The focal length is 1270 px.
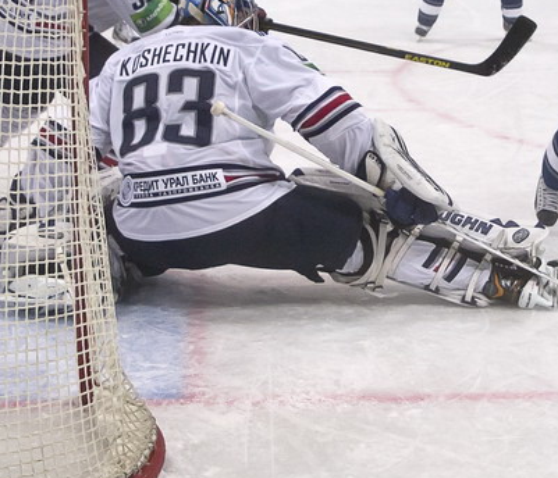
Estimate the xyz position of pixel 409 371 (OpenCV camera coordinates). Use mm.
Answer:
(279, 283, 2714)

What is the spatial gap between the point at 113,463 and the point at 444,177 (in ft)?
8.02

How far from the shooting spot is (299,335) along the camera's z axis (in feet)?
9.63

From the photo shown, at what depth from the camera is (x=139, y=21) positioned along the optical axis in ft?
11.7

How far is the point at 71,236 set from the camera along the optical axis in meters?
2.29

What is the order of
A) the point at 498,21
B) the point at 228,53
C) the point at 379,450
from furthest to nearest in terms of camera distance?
the point at 498,21, the point at 228,53, the point at 379,450

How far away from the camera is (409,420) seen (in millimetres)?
2479

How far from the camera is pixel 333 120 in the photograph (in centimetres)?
282

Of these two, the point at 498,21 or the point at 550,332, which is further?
the point at 498,21

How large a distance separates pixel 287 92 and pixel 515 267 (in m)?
0.73

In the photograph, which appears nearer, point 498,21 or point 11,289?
point 11,289

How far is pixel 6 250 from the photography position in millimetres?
2544

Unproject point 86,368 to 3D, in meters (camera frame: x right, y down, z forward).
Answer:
(-0.33, 0.22, 2.25)

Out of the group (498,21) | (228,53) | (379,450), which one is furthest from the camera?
(498,21)

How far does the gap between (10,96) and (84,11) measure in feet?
2.09

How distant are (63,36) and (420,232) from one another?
103cm

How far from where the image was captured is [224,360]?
9.16 feet

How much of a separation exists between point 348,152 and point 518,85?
3366 mm

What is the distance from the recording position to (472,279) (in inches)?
120

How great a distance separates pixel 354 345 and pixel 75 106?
3.08 feet

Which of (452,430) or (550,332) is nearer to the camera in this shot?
(452,430)

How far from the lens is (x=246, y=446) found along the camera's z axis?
2369 millimetres

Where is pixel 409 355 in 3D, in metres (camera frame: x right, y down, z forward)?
(0.29, 0.26, 2.81)
